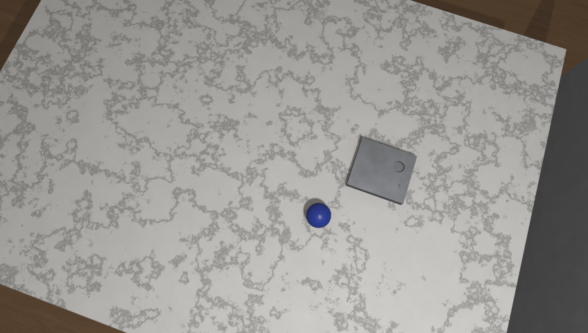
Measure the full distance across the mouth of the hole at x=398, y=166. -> 1.3 in.
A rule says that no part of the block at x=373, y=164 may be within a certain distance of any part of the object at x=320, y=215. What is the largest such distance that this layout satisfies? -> 3.3 in.
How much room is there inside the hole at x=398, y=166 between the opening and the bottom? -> 0.3 in.
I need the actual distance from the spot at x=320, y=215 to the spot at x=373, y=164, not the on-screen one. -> 8.5 in.
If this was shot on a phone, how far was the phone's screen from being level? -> 13°.
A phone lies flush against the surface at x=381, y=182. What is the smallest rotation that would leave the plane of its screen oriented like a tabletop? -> 0°.
